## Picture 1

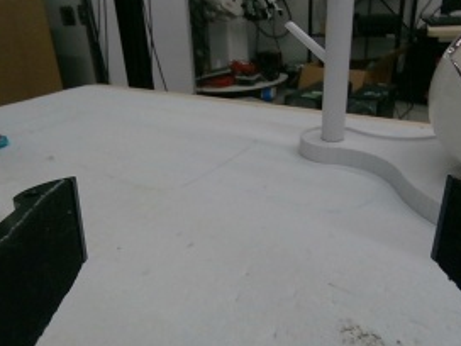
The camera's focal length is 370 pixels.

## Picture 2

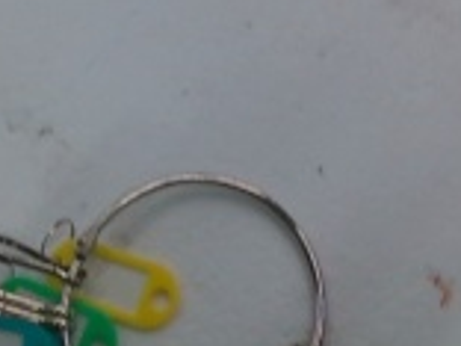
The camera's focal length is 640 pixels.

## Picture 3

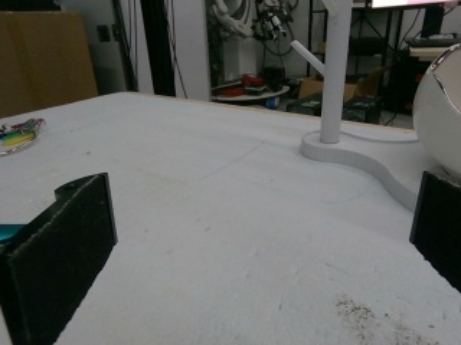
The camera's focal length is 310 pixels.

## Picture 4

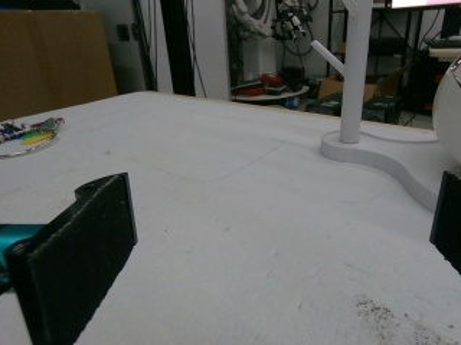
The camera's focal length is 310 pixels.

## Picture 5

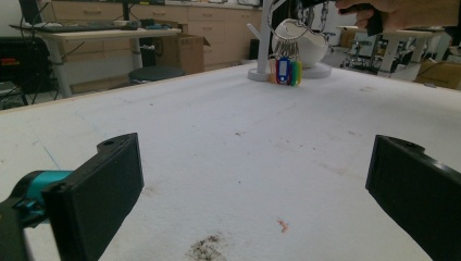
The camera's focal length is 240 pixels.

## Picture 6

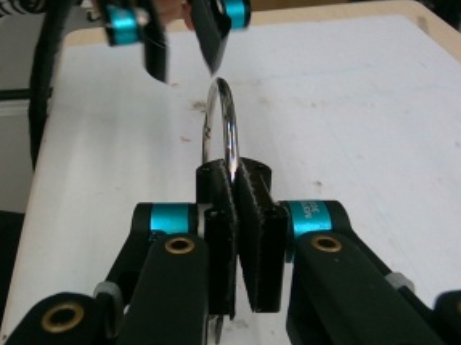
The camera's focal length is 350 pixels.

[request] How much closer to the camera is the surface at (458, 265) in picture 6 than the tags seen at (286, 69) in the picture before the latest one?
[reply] 200 mm
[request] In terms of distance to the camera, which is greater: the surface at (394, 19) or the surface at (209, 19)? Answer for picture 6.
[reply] the surface at (394, 19)
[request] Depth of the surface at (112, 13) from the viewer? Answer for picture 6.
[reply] ~145 mm
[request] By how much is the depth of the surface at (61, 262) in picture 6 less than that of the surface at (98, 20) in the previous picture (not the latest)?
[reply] 1806 mm
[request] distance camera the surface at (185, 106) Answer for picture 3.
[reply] ~554 mm
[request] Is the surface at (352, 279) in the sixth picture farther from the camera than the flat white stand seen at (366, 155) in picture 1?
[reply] no
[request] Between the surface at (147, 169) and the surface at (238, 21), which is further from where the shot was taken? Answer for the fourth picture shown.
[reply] the surface at (238, 21)
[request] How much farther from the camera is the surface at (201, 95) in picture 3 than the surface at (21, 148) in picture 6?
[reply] 1626 mm
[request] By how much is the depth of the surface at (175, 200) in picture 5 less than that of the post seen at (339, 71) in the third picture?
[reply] 112 mm
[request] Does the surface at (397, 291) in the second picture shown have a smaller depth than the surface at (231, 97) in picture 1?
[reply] yes
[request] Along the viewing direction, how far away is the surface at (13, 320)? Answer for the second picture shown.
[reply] ~216 mm
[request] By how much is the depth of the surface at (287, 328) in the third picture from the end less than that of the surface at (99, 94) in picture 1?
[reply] 487 mm
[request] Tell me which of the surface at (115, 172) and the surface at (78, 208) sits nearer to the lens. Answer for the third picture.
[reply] the surface at (78, 208)
